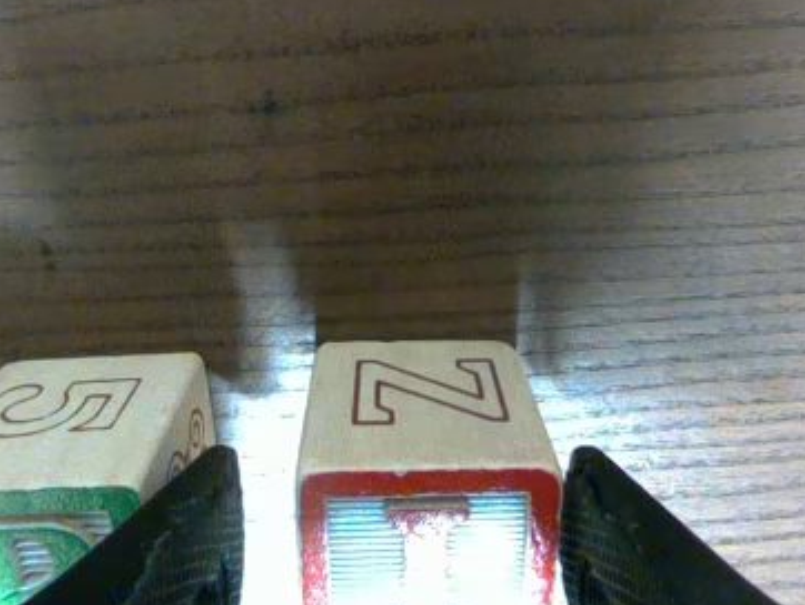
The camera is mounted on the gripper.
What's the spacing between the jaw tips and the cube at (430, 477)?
~14 mm

